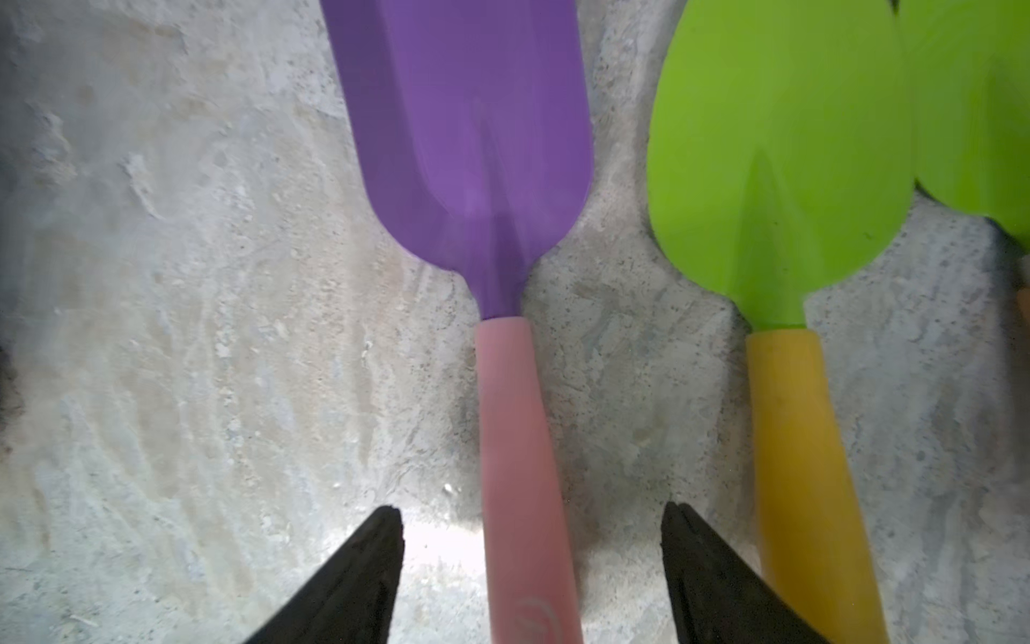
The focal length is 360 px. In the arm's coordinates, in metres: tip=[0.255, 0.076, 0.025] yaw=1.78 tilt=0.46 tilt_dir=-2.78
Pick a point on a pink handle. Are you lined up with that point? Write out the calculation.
Pink handle: at (531, 582)
Where the gripper would land: (524, 525)
Error right in the picture: about 0.002 m
Error up in the picture: about -0.011 m
Picture right, in the arm's axes = (cos(yaw), sin(yaw)) = (cos(1.78), sin(1.78)) = (-0.208, 0.978)
Picture up, in the arm's axes = (-sin(yaw), cos(yaw)) = (-0.978, -0.208)
Move = error right * picture right + error up * picture up = 0.002 * (-0.208, 0.978) + (-0.011) * (-0.978, -0.208) = (0.010, 0.004) m
New position = tip + move = (0.255, 0.076) + (0.010, 0.004) = (0.265, 0.080) m
Distance to move = sqrt(0.010^2 + 0.004^2) = 0.011 m
Lined up (within 0.02 m)? 0.011 < 0.02, so yes
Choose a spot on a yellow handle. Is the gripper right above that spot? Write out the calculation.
Yellow handle: at (813, 546)
Where the gripper would land: (524, 525)
Error right in the picture: about 0.069 m
Error up in the picture: about 0.002 m
Picture right, in the arm's axes = (cos(yaw), sin(yaw)) = (cos(1.78), sin(1.78)) = (-0.208, 0.978)
Picture up, in the arm's axes = (-sin(yaw), cos(yaw)) = (-0.978, -0.208)
Move = error right * picture right + error up * picture up = 0.069 * (-0.208, 0.978) + 0.002 * (-0.978, -0.208) = (-0.016, 0.067) m
New position = tip + move = (0.255, 0.076) + (-0.016, 0.067) = (0.239, 0.143) m
Distance to move = sqrt((-0.016)^2 + 0.067^2) = 0.069 m
Lined up (within 0.02 m)? 0.069 >= 0.02, so no
